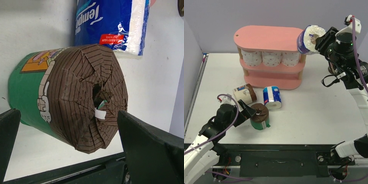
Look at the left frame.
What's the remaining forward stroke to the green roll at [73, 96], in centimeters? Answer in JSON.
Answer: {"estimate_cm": 1.0}
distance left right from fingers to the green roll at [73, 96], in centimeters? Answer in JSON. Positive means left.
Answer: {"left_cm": -0.5}
